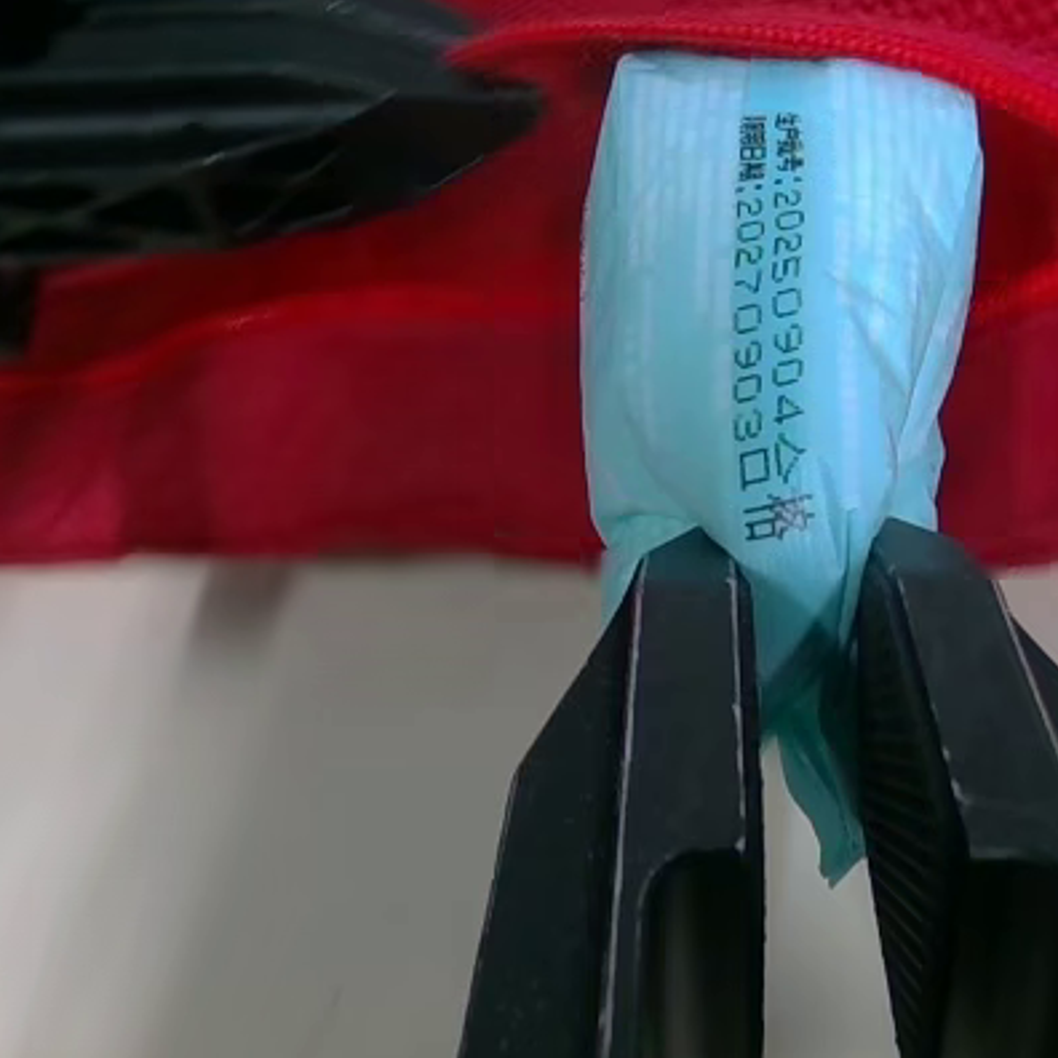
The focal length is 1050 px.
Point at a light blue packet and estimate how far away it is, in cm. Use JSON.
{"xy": [784, 281], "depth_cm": 9.0}
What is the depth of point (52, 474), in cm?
17.6
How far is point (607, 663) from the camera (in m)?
0.07
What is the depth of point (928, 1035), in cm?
6.6
